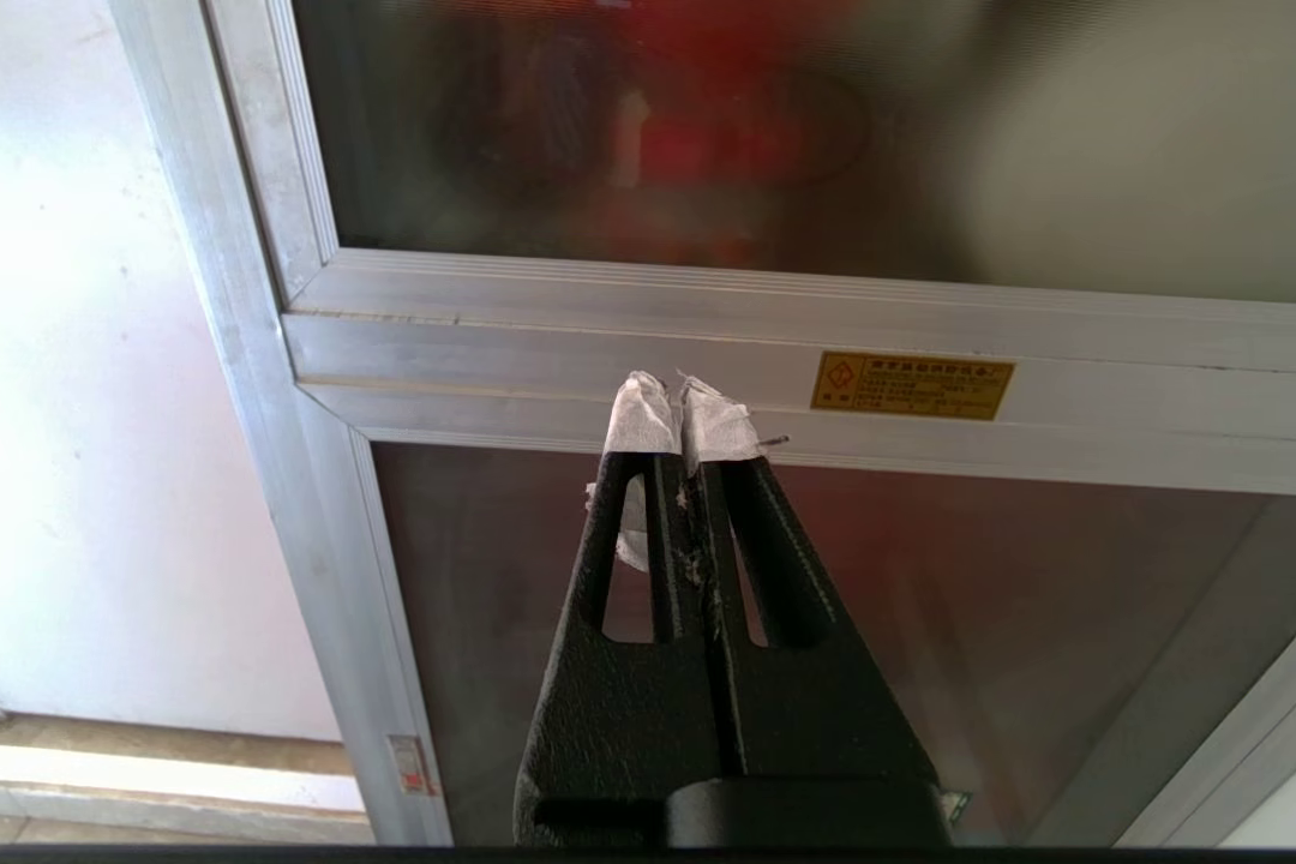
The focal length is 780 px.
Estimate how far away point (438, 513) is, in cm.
44.7
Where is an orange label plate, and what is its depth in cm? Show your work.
Position in the image: (913, 385)
Endpoints: (815, 379), (1007, 391)
Span in the image = √((1007 − 815)² + (391 − 379)²) = 192 px
Real span ≈ 9.1 cm
Depth = focal length × real span / span in the image = 780 × 9.1 / 192 = 37.0 cm
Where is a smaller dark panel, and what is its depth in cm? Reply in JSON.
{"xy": [921, 599], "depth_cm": 46.5}
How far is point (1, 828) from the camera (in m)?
1.136
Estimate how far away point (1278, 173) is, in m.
0.321
